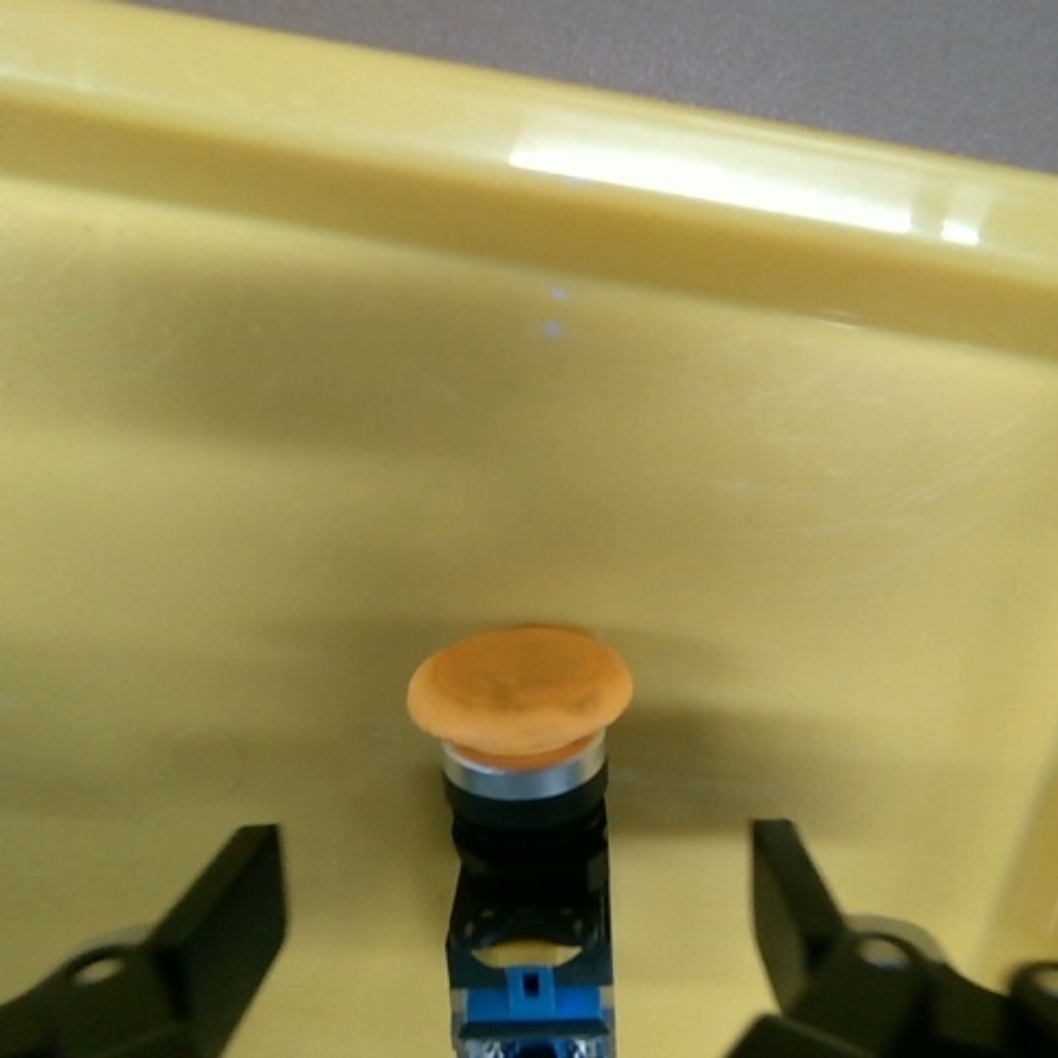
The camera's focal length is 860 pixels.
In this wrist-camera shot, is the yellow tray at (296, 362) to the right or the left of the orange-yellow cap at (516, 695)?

Left.

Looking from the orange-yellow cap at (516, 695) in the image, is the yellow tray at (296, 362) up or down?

Up.

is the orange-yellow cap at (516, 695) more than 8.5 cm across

No.

